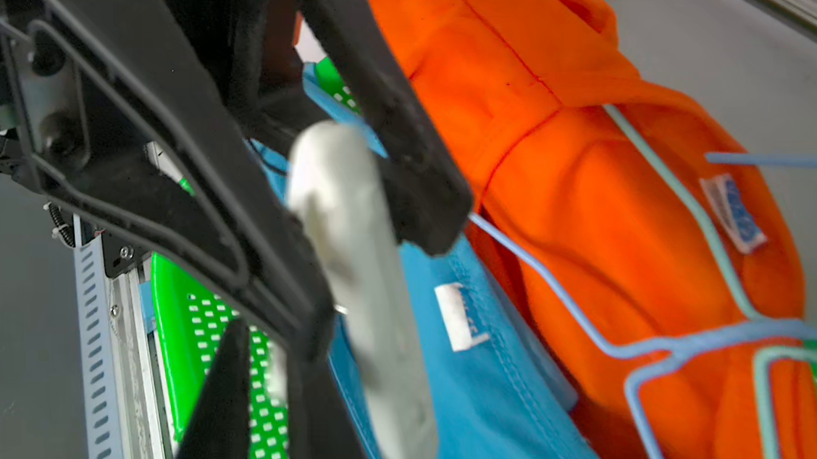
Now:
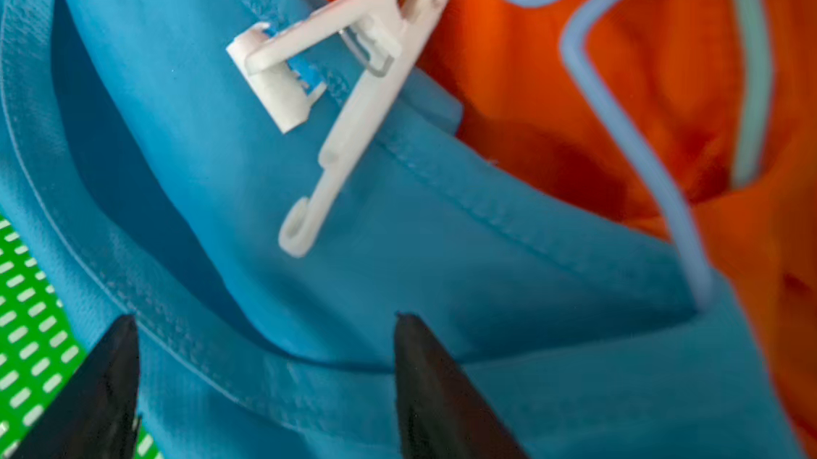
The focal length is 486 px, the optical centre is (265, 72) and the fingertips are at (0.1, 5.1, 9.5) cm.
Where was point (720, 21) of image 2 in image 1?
[750, 421]
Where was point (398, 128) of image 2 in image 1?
[530, 387]
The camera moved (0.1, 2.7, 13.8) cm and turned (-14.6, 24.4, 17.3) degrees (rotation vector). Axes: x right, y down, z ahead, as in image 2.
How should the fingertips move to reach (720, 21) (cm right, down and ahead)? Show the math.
Same point in image 1: (750, 421)
Lens distortion: small
With the camera's turn undone = (750, 421) rotated by (14.6, -24.4, -17.3) degrees = (462, 121)
Parallax in x = 462 − 720 = -258 px
Pixels from centre = 462 − 265 = 197 px
Depth = (focal length × move right − pixels from centre × move ahead) / parallax = (486 × 0.1 − 197 × 13.8) / (-258) = (48.6 − 2718.6) / (-258) = -2670 / (-258) = 10.3 cm
Right of the camera = (x − centre x) × depth / focal length = (720 − 265) × 10.3 / 486 = 9.6 cm
Down from the camera = (y − centre y) × depth / focal length = (21 − 72) × 10.3 / 486 = -1.1 cm
Offset = (right, down, depth) − fingertips = (9.6, -1.1, 10.3) − (0.1, 5.1, 9.5) = (9.5, -6.2, 0.8) cm
Between the fingers? no
